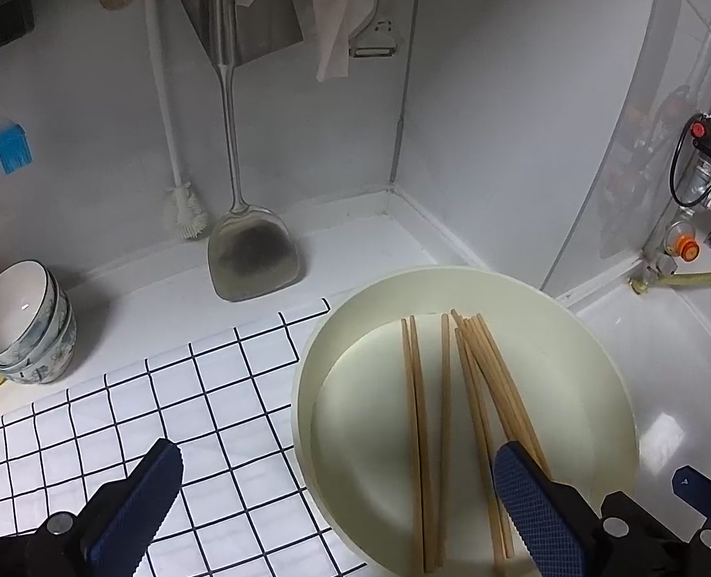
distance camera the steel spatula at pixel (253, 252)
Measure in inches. 15.2 in
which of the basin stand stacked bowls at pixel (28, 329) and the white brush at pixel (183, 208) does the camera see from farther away the white brush
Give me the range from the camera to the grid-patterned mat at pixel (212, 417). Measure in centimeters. 31.8 cm
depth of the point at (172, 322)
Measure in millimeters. 395 mm
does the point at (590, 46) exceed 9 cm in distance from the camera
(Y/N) Y
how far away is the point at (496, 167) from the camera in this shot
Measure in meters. 0.370 m
